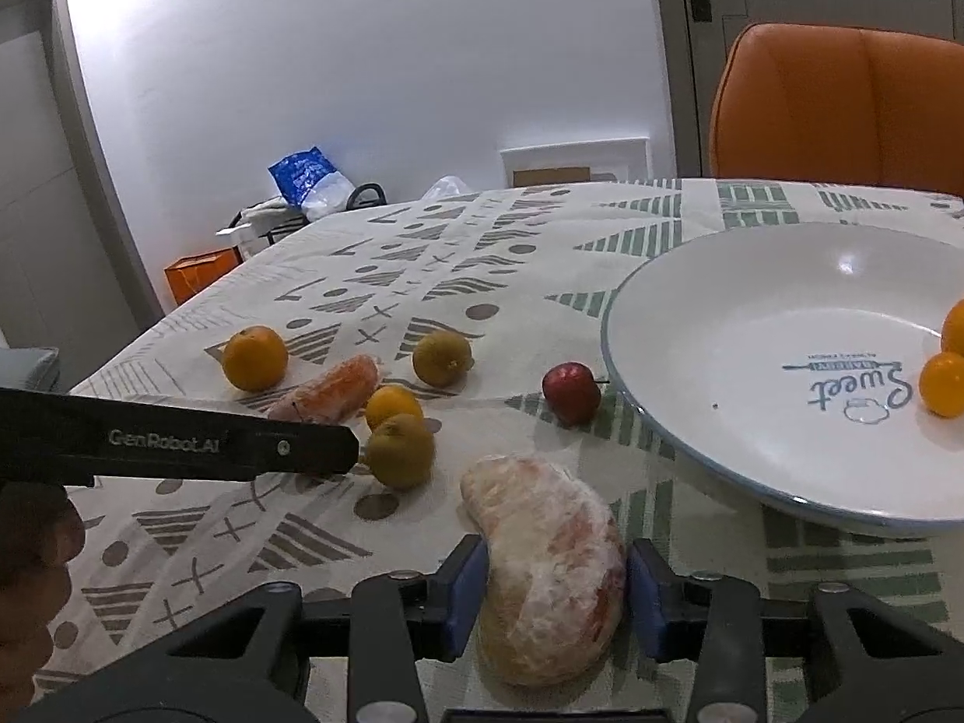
Input: What would you say the width of the small red fruit seen at (569, 386) is?
Output: Roughly 0.020 m.
Input: Say the depth of the smaller orange fruit seen at (950, 379).
Output: It's roughly 0.182 m from the lens.
